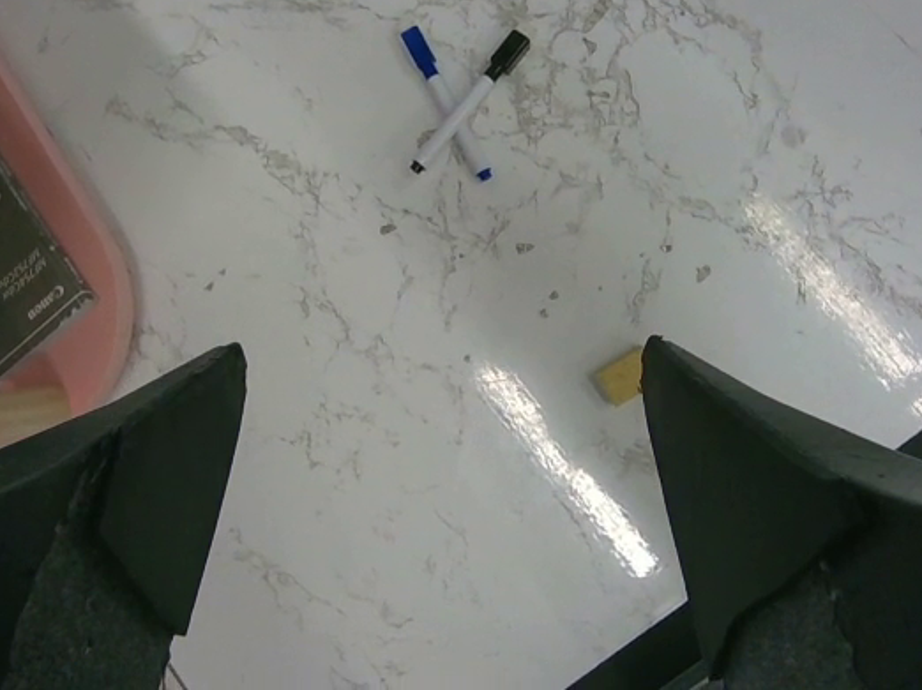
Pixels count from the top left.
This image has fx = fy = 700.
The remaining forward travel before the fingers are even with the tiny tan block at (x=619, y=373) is 4.9 in.
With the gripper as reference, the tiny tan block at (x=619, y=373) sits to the right.
